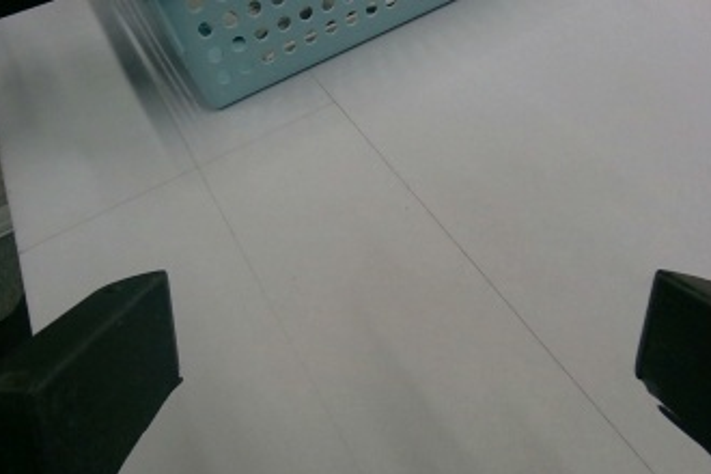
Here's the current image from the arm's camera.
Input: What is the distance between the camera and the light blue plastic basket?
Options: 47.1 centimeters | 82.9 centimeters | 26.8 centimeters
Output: 26.8 centimeters
